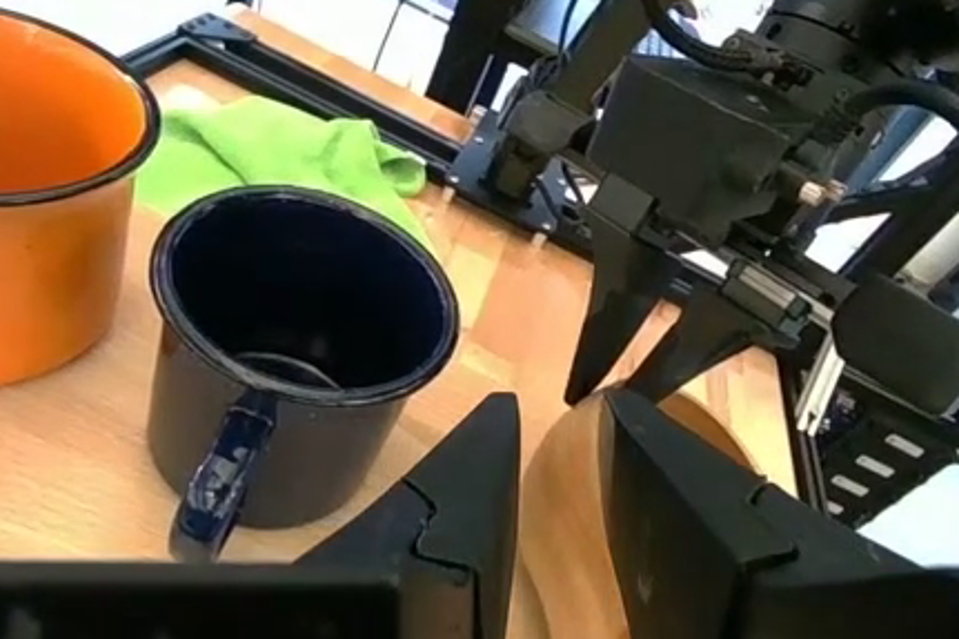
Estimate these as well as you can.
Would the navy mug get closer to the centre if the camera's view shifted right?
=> No.
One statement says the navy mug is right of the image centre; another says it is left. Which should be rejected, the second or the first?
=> The first.
